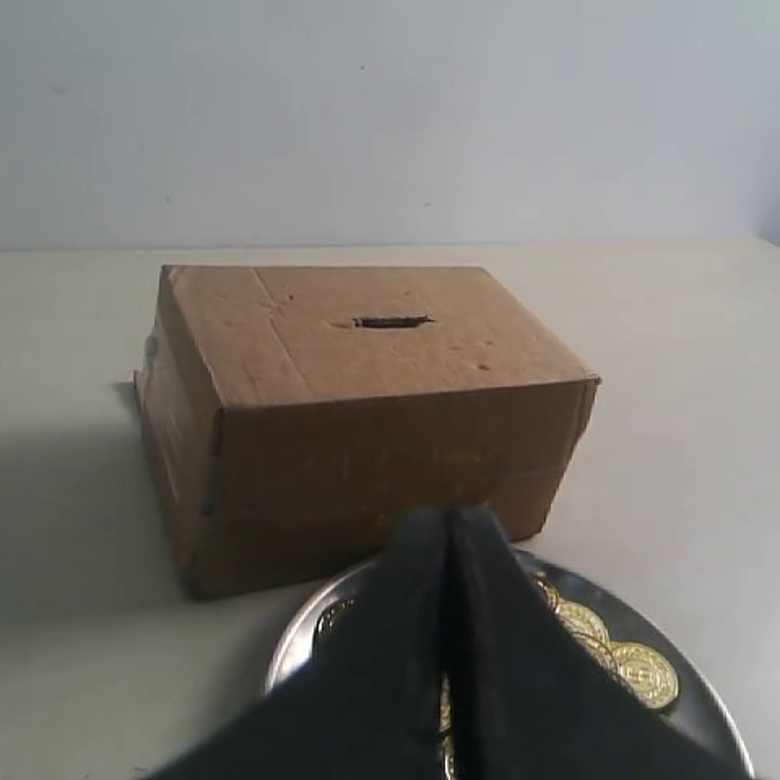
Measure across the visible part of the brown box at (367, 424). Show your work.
True size ≈ 15.9 cm
Edges: (367, 268), (367, 554)
Apparent size = 554 - 268 = 286 px
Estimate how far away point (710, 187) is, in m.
0.96
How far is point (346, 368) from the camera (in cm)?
35.9
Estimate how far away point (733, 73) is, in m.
0.88
